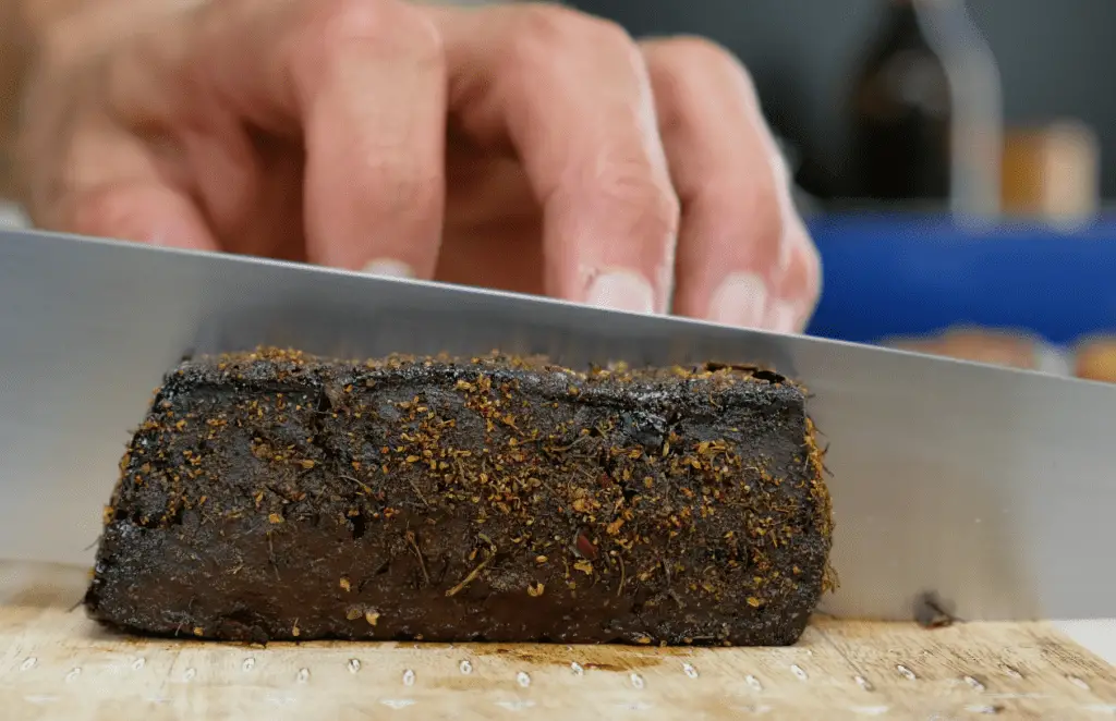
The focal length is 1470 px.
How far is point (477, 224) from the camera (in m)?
0.299
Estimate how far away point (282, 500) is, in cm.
20.0
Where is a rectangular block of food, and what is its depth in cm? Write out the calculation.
Pixel: (464, 506)
Endpoints: (107, 506), (827, 506)
Span in the image = 827 - 107 = 720 px
Real span ≈ 9.8 cm
Depth = focal length × real span / span in the image = 1470 × 9.8 / 720 = 20.0 cm
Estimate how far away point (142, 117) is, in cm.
26.9
